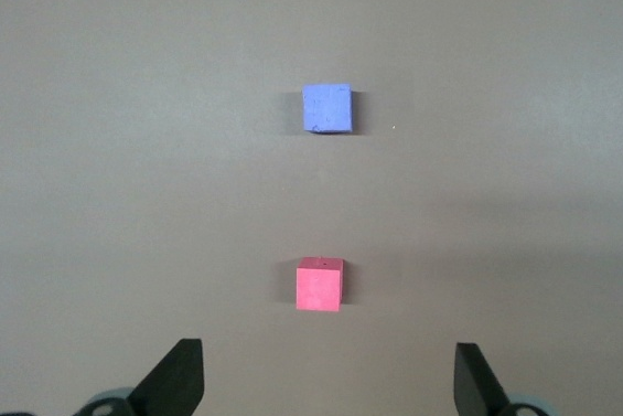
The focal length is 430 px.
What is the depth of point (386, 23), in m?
0.59
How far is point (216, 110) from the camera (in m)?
0.62
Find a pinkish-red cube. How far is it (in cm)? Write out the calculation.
Position in the image: (320, 275)
Endpoints: (319, 257), (319, 310)
Size in pixels = 310 − 257 = 53 px
True size ≈ 7.6 cm
Depth = focal length × true size / size in pixels = 430 × 7.6 / 53 = 61.7 cm
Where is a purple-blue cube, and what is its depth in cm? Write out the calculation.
Position in the image: (326, 100)
Endpoints: (303, 109), (351, 107)
Size in pixels = √((351 − 303)² + (109 − 107)²) = 48 px
True size ≈ 6.3 cm
Depth = focal length × true size / size in pixels = 430 × 6.3 / 48 = 56.4 cm
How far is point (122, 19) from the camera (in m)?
0.60
